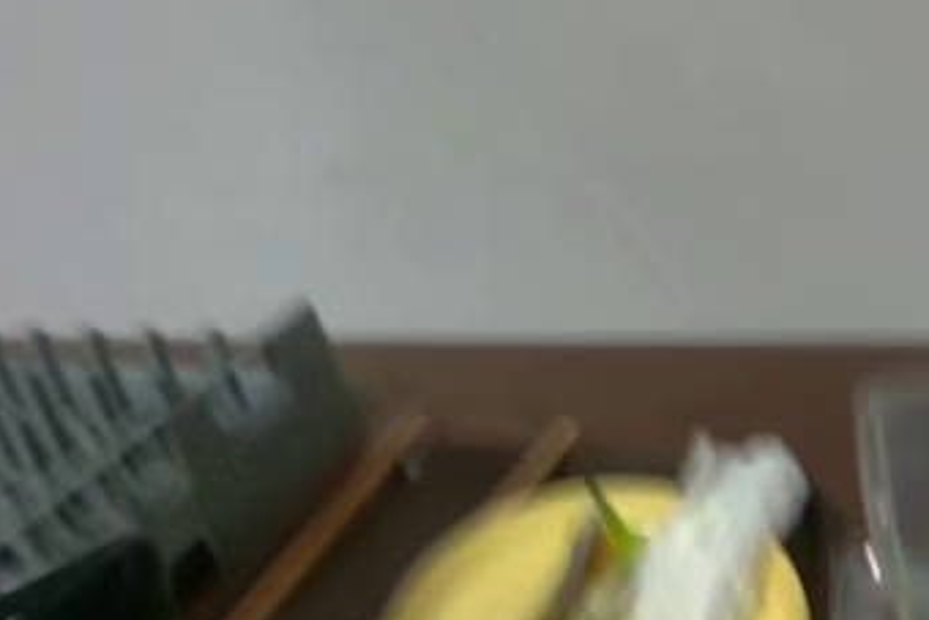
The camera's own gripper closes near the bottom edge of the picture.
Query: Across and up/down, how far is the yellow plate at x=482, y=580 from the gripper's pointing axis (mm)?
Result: left 59 / down 239
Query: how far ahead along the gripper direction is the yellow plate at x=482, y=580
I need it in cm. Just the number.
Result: 26.5
